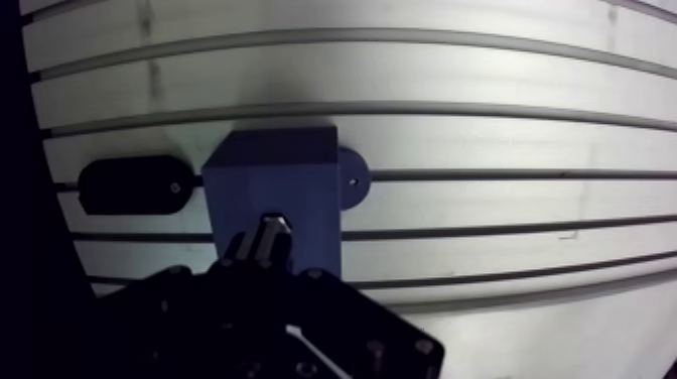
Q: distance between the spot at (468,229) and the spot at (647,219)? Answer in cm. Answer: approximately 21.4cm
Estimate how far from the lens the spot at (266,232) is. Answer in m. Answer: approximately 0.167m
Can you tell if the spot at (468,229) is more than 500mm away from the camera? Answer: nope
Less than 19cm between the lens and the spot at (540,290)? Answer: nope
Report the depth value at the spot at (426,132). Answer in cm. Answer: approximately 26.2cm
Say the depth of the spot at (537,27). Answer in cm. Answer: approximately 22.6cm
